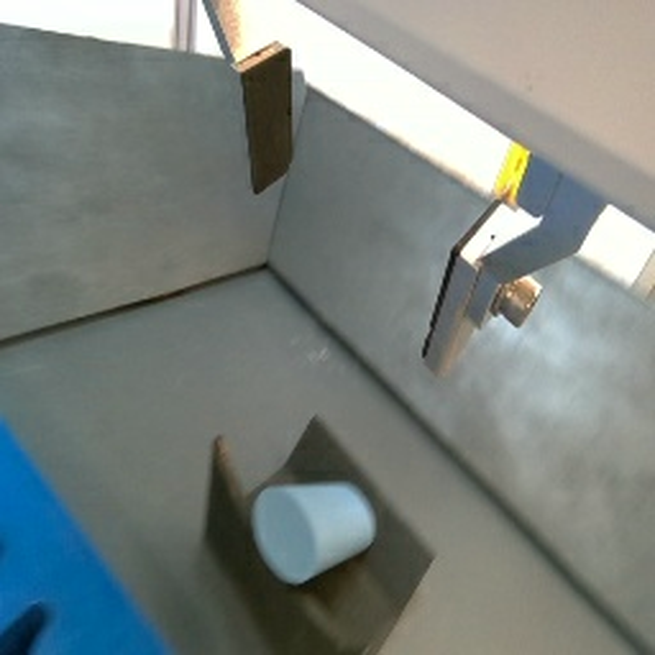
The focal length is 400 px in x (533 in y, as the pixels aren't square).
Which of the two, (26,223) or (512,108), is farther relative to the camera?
(26,223)

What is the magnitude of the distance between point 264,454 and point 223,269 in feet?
0.67

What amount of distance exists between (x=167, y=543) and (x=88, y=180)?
27.5 centimetres

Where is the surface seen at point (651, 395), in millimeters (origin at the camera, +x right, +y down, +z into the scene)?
(296, 43, 354)

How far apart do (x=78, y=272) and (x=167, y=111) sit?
0.17 metres

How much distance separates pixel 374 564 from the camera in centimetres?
28.5

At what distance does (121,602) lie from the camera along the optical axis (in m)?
0.19

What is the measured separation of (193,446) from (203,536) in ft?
0.21

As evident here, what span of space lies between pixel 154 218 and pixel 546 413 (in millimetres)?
420

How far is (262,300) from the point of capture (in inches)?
19.07

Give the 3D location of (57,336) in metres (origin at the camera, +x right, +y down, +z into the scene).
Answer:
(-0.238, 0.004, 0.361)

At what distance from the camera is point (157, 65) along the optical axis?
442 millimetres

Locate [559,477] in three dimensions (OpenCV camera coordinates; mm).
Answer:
(215, 99, 356)

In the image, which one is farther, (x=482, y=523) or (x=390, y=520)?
(x=482, y=523)

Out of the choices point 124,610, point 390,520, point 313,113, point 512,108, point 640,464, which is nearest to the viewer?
point 512,108

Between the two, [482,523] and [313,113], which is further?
[313,113]

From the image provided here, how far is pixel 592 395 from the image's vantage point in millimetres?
367

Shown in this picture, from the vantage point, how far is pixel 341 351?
461 millimetres

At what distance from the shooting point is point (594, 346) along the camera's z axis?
1.242 feet

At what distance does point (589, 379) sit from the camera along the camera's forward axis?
0.37 m

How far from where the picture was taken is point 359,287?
0.47 m

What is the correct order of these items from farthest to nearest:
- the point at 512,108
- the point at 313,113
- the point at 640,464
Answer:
the point at 313,113, the point at 640,464, the point at 512,108

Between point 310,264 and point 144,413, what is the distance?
9.60 inches
